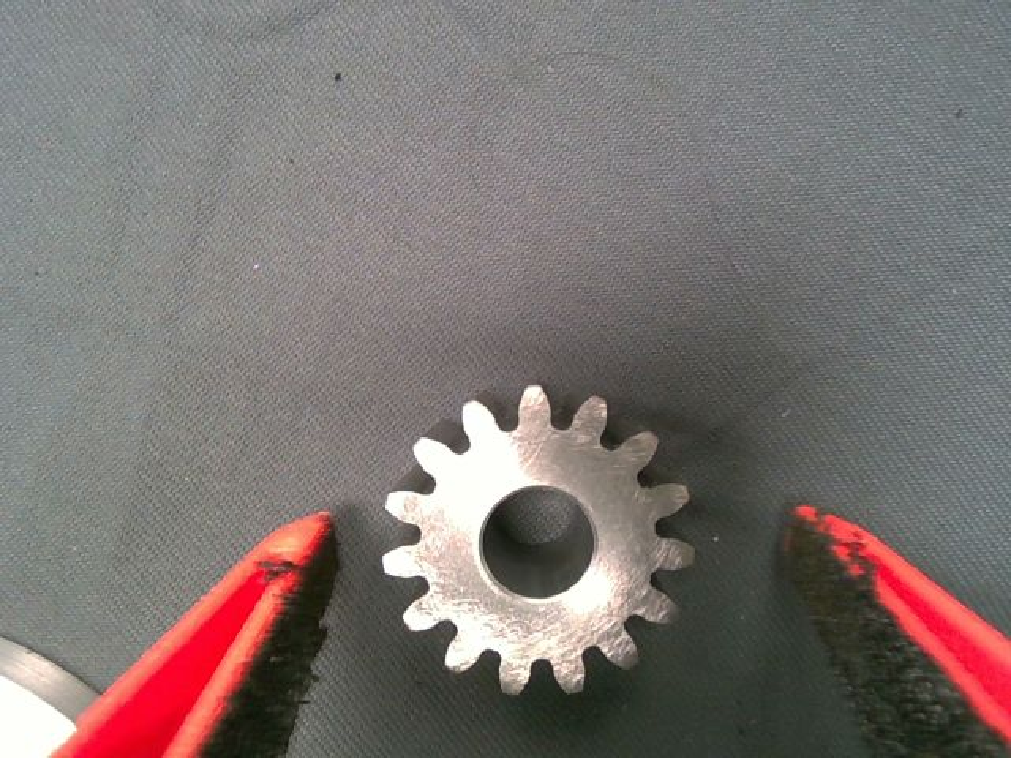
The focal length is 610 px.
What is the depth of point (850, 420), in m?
0.107
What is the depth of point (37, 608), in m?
0.108
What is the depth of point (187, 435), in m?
0.107
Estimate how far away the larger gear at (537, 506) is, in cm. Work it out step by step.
True span ≈ 3.7 cm
Edge pixels: (534, 387), (541, 657)
Span in the image = √((541 - 534)² + (657 - 387)²) = 270 px
Distance from the camera = focal length · true span / span in the image = 610 · 3.7 / 270 = 8.4 cm
